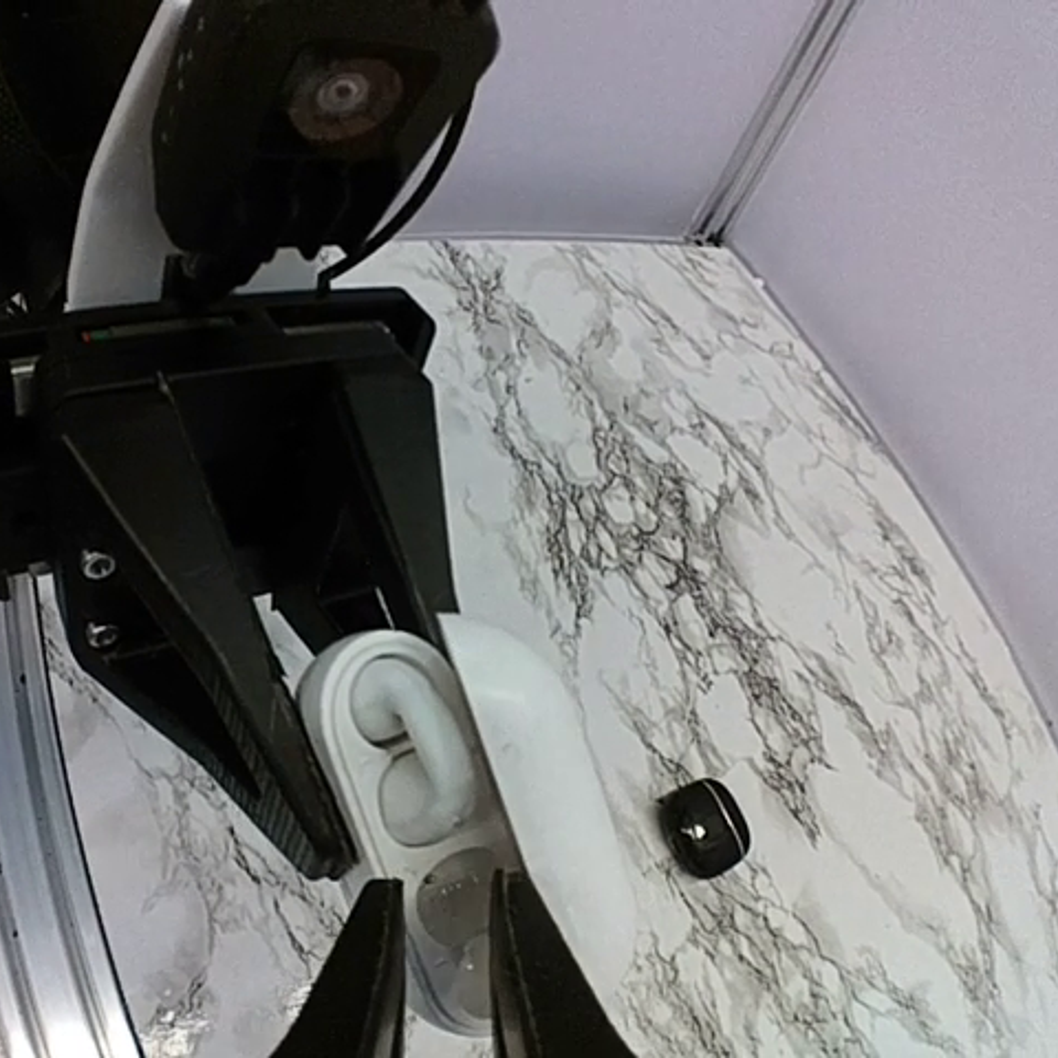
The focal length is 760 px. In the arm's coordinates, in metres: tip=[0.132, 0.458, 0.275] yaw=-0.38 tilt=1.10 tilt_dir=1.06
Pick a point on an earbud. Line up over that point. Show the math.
Earbud: at (428, 783)
Going straight down, the gripper lands at: (442, 911)
Offset right in the image ≈ -0.004 m
Offset up in the image ≈ 0.017 m
Image right, in the arm's axes = (cos(yaw), sin(yaw)) = (cos(-0.38), sin(-0.38)) = (0.929, -0.371)
Image up, in the arm's axes = (-sin(yaw), cos(yaw)) = (0.371, 0.929)
Move = offset right × image right + offset up × image up = -0.004 × (0.929, -0.371) + 0.017 × (0.371, 0.929) = (0.003, 0.017) m
Target = tip + move = (0.132, 0.458) + (0.003, 0.017) = (0.135, 0.475) m
Length of the move = √(0.003² + 0.017²) = 0.017 m
Lined up to begin with (within 0.02 m)? 0.017 < 0.02, so yes
